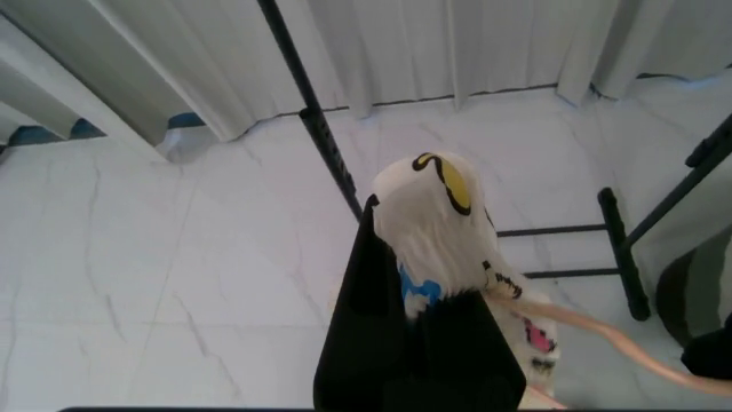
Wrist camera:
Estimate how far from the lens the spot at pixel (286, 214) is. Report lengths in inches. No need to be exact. Somewhere near 56 inches.
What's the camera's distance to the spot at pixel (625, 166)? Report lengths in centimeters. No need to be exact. The spot at pixel (625, 166) sits about 123 centimeters away.
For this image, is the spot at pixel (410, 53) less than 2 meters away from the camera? Yep
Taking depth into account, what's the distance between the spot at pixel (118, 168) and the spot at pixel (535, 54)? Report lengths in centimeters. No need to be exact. ~181 centimeters
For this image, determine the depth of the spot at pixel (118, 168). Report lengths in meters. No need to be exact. The camera is 1.69 meters from the spot at pixel (118, 168).
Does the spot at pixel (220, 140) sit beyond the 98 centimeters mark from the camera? Yep
